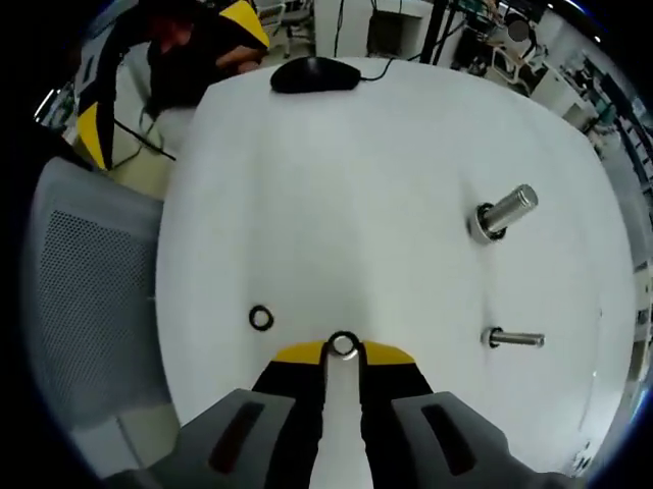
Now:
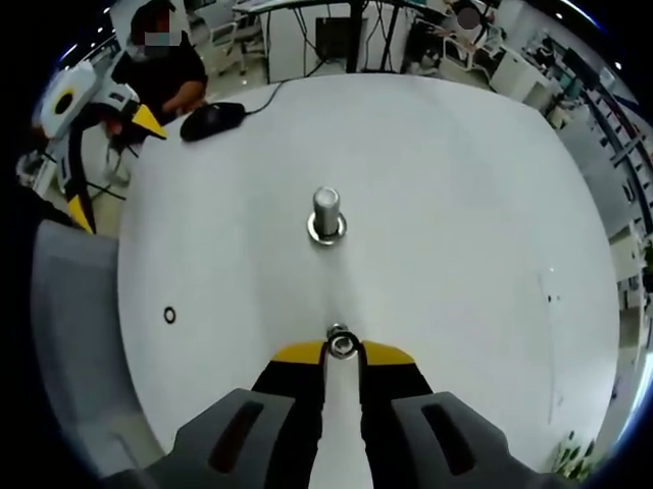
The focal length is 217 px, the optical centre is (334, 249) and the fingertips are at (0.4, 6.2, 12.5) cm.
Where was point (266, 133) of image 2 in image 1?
[377, 105]
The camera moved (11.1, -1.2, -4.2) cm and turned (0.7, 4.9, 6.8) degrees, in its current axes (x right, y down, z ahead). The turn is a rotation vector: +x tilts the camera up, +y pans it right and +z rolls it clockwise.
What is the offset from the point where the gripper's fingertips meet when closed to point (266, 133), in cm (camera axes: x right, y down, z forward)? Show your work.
In image 1: (377, 105)
Lens distortion: too large to triangulate
Estimated depth: about 24.8 cm
Right of the camera: about -8.9 cm
Down from the camera: about -15.2 cm
Offset = (right, down, depth) - fingertips = (-8.9, -15.2, 24.8) - (0.4, 6.2, 12.5) = (-9.3, -21.4, 12.3) cm
Between the fingers? no
